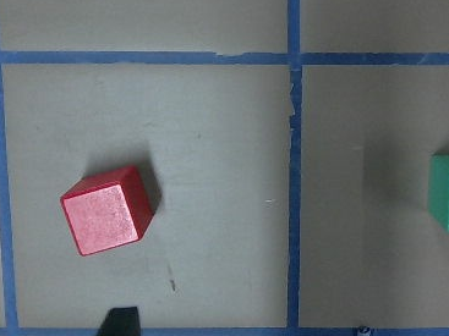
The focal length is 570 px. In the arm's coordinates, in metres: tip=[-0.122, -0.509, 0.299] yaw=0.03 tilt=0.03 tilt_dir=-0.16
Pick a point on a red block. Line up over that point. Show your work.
Red block: at (108, 209)
Where the gripper would land: (273, 139)
Error right in the picture ≈ -0.123 m
Error up in the picture ≈ -0.040 m
Picture right, in the arm's axes = (cos(yaw), sin(yaw)) = (cos(0.03), sin(0.03)) = (1.000, 0.030)
Picture up, in the arm's axes = (-sin(yaw), cos(yaw)) = (-0.030, 1.000)
Move = error right × picture right + error up × picture up = -0.123 × (1.000, 0.030) + (-0.040) × (-0.030, 1.000) = (-0.122, -0.044) m
New position = tip + move = (-0.122, -0.509) + (-0.122, -0.044) = (-0.244, -0.553) m
Length of the move = √((-0.122)² + (-0.044)²) = 0.130 m
Lined up already (within 0.02 m)? 0.130 ≥ 0.02, so no
